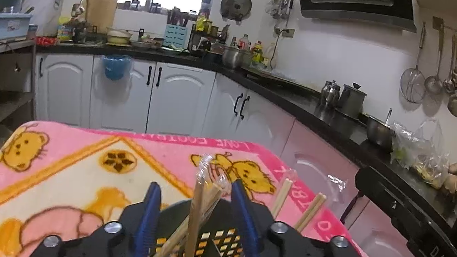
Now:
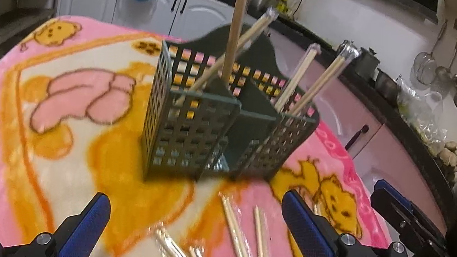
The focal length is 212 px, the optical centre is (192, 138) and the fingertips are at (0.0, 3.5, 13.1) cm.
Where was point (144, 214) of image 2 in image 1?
out of view
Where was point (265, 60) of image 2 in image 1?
[228, 217]
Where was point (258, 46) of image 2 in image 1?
[218, 209]
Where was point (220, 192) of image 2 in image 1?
out of view
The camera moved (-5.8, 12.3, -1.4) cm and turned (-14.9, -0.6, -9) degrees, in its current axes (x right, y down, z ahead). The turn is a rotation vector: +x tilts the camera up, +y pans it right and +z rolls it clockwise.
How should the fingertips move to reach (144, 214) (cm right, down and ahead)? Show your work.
In image 1: out of view, so can't triangulate
Depth ≈ 18.3 cm
Right of the camera ≈ -4.4 cm
Down from the camera ≈ 7.0 cm
From the fingertips = (right, down, depth) - fingertips = (-4.4, 7.0, 18.3) - (0.0, 3.5, 13.1) = (-4.4, 3.5, 5.2) cm
Is that point where the fingertips would close? no
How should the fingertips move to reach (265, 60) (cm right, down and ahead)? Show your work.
In image 1: (228, 217)
Lens distortion: too large to triangulate
Depth ≈ 22.4 cm
Right of the camera ≈ 8.5 cm
Down from the camera ≈ -9.0 cm
From the fingertips = (right, down, depth) - fingertips = (8.5, -9.0, 22.4) - (0.0, 3.5, 13.1) = (8.5, -12.5, 9.3) cm
Is that point where the fingertips would close? no
